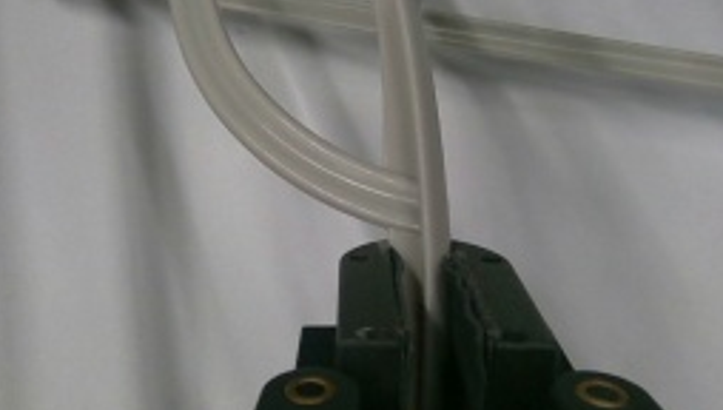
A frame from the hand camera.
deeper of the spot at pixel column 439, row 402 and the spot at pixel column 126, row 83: The spot at pixel column 126, row 83
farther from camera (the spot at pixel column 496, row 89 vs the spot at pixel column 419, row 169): The spot at pixel column 496, row 89
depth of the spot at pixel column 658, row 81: 18.9 cm
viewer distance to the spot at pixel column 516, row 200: 17.9 cm
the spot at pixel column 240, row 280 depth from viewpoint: 17.2 cm
